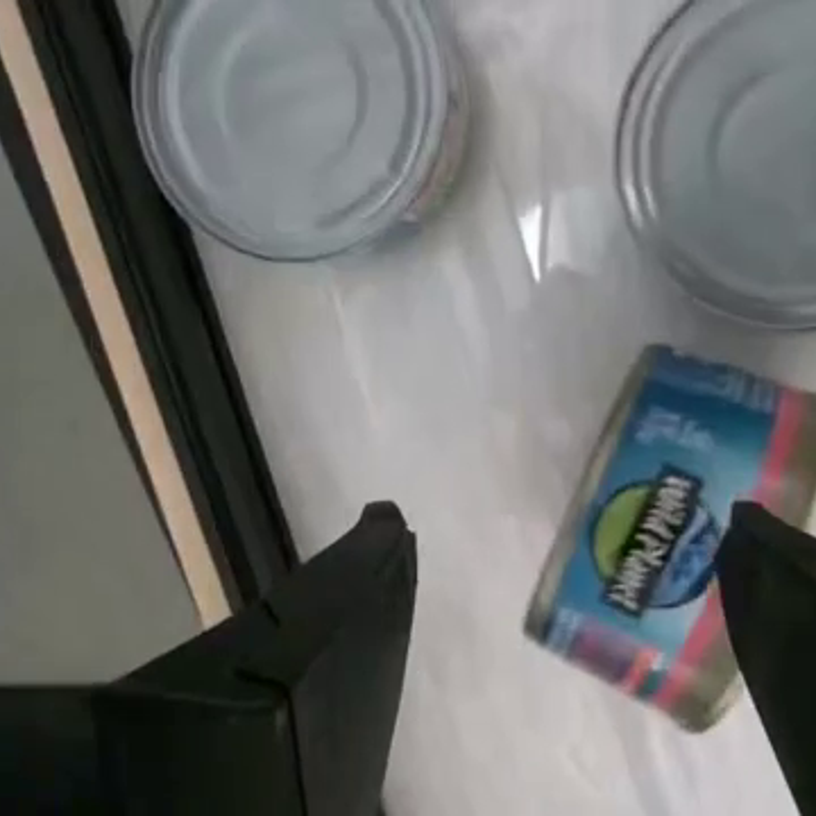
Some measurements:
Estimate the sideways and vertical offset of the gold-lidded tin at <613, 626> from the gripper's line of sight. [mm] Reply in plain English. Roughly 14 mm right and 38 mm down.
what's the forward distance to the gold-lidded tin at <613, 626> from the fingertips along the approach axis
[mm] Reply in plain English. About 32 mm along the axis.
